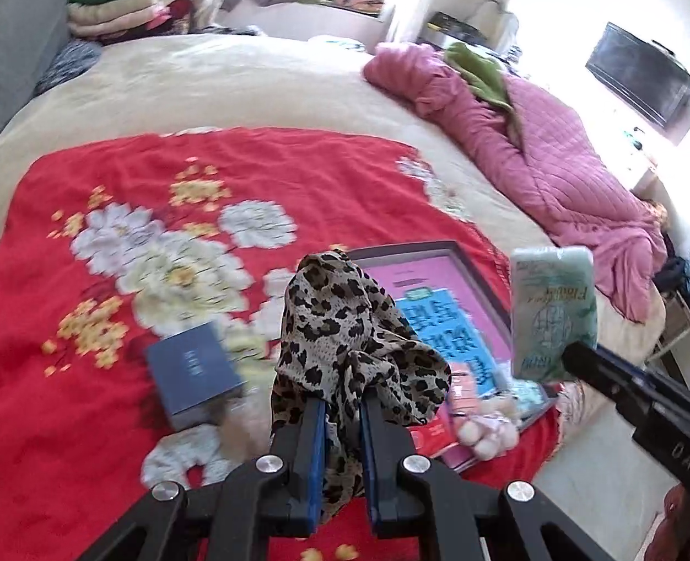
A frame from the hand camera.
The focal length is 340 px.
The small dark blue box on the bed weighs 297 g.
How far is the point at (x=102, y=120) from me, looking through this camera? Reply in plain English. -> The range from the camera to the point at (x=102, y=120) is 22.6 in.
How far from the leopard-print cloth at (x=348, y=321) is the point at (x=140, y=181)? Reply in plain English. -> A straight line from the point at (x=140, y=181) to the leopard-print cloth at (x=348, y=321) would be 20.2 in long.
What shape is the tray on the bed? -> The tray is rectangular.
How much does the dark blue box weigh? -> 297 g
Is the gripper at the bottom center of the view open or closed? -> Partly closed, on the cloth
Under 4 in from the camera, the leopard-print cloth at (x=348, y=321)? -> no
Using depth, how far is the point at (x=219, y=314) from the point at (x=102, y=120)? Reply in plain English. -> distance from the point at (x=219, y=314) to the point at (x=102, y=120) is roughly 24.8 in
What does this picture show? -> A black gripper is holding a leopard-print cloth above a bed with a red floral blanket, where a tray of small items and a dark box lie, while another gripper at the right holds a small packet.
